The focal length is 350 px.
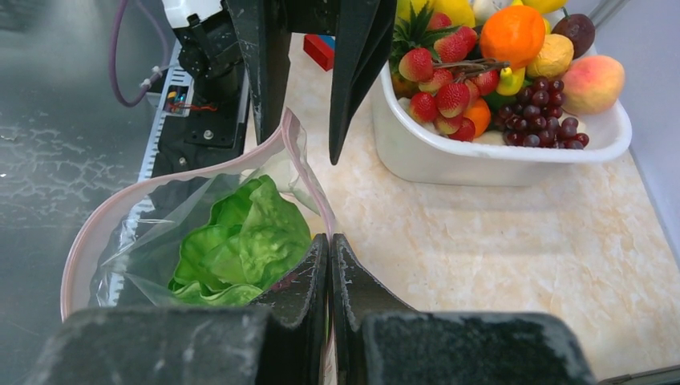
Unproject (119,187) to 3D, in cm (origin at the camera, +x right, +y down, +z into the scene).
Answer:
(-29.5, -1.0, 45.8)

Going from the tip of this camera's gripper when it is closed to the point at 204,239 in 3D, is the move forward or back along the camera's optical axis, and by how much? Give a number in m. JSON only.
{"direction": "forward", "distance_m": 0.071}

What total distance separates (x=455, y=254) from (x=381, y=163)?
6.96 inches

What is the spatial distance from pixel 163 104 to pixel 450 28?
0.421m

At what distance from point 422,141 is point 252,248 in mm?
255

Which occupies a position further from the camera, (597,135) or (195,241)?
(597,135)

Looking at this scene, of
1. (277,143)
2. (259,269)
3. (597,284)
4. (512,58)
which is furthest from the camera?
(597,284)

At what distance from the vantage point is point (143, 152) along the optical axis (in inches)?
19.08

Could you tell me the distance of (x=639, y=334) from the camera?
0.497m

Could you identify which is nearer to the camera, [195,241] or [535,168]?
[195,241]

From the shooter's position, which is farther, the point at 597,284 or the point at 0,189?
the point at 597,284

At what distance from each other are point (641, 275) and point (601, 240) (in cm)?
7.6

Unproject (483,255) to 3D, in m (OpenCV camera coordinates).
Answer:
(0.210, 0.089, 0.509)

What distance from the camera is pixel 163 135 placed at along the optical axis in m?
0.499

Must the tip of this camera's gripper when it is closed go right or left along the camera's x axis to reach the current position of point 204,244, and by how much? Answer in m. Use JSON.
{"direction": "left", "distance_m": 0.082}

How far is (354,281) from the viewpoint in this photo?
0.313ft

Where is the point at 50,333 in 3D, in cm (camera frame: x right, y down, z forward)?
(-32.0, 15.3, 37.9)

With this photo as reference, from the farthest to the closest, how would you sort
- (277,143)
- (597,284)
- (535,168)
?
(597,284) > (535,168) > (277,143)

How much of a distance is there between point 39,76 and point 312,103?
405 mm

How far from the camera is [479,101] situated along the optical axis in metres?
0.486

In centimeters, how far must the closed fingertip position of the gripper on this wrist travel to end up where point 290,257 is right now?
7.3

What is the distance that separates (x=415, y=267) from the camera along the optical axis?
48.4cm

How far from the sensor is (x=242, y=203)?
8.65 inches

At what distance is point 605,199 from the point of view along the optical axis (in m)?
0.591

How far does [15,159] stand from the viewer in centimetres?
45.0

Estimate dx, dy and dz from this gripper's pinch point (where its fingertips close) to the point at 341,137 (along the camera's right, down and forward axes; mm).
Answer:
(4, -48, 20)

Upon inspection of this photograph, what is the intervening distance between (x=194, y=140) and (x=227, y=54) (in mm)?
137
